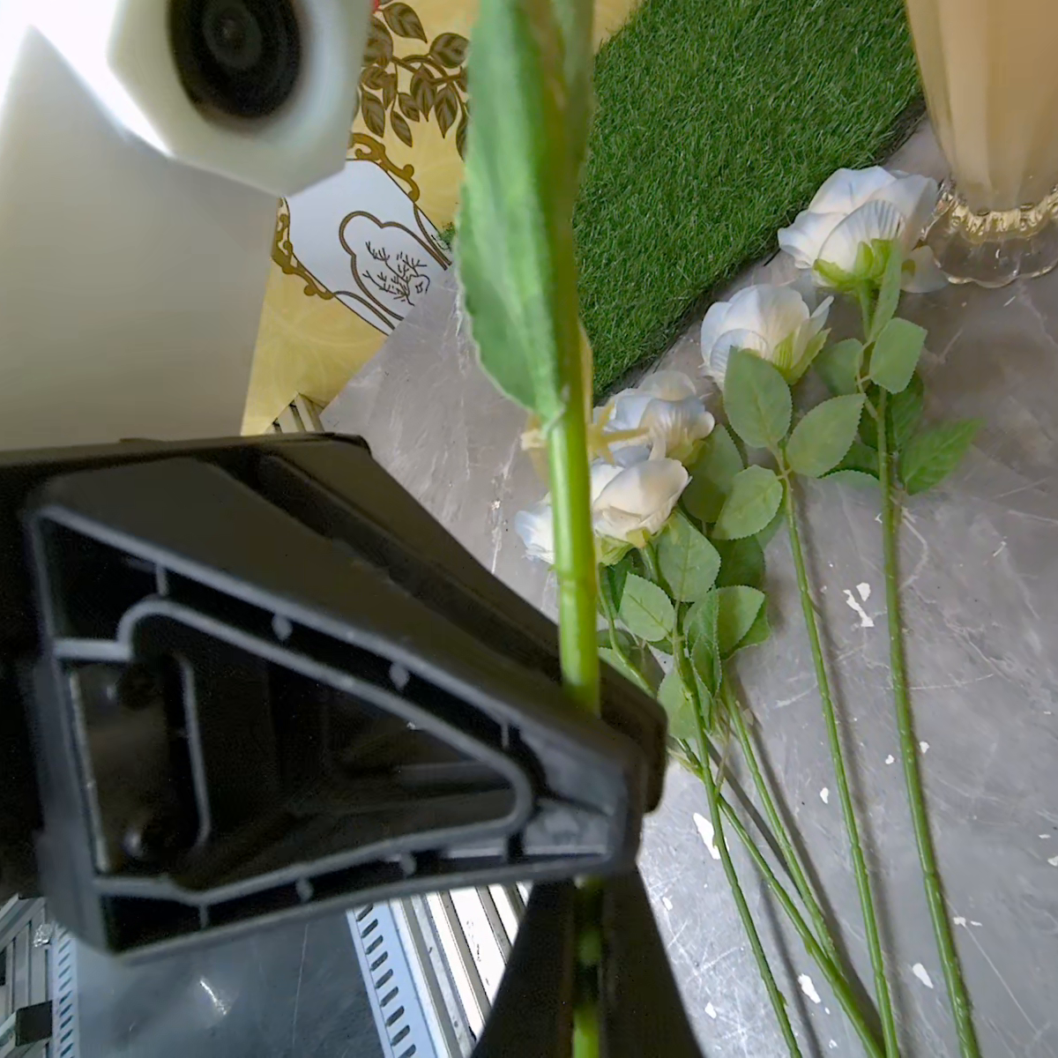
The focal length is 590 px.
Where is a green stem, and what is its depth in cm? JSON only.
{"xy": [884, 457], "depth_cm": 34.9}
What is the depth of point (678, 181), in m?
0.503
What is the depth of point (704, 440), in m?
0.404
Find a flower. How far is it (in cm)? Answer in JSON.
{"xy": [766, 321], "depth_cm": 36.4}
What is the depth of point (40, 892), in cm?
9.8
